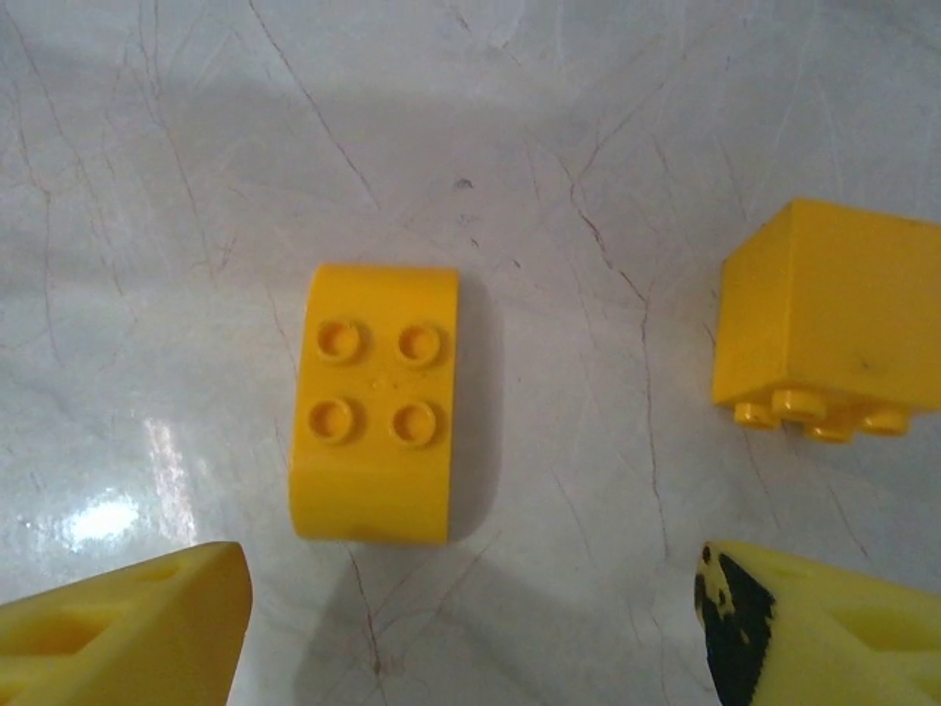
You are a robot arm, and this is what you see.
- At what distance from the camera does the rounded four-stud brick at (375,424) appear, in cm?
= 11.4
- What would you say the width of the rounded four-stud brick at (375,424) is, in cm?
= 3.1
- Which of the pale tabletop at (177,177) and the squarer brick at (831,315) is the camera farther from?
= pale tabletop
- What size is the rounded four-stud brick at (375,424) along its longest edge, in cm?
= 5.9
